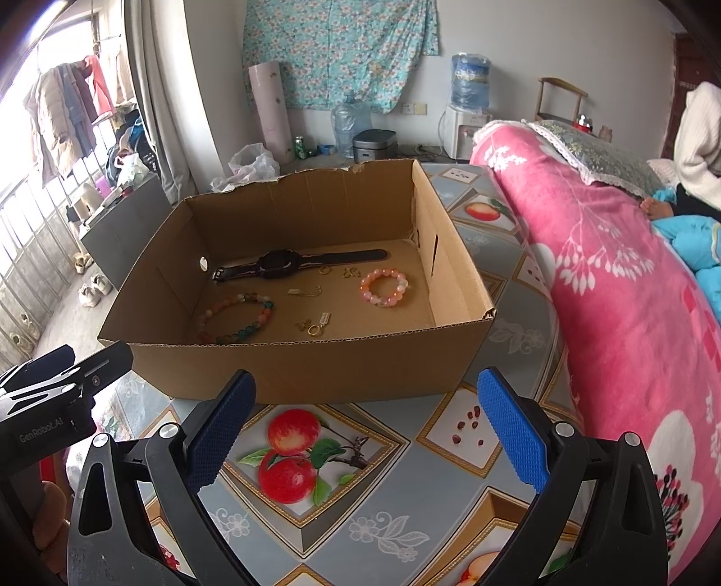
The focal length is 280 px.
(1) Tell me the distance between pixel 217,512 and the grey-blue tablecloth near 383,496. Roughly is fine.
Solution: 14 centimeters.
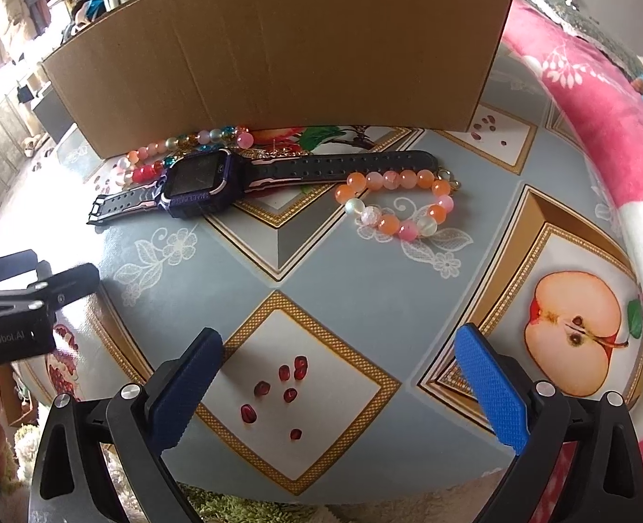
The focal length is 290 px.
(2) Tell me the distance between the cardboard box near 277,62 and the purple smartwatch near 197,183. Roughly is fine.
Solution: 8 centimeters.
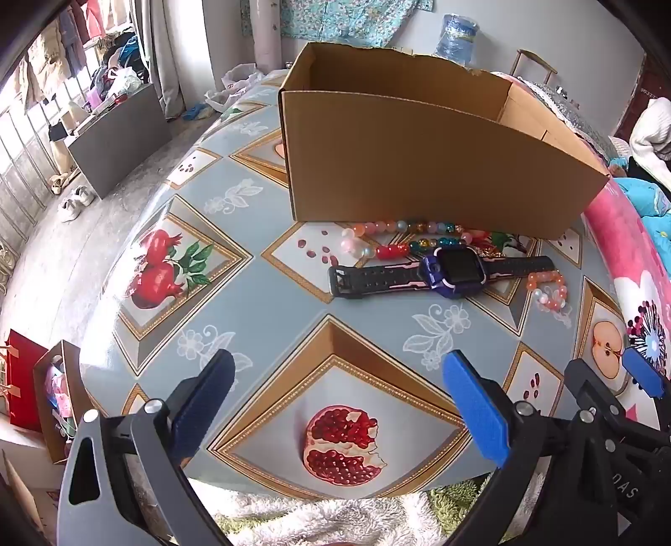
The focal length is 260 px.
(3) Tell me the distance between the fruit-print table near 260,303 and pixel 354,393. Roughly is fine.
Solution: 9 centimeters.
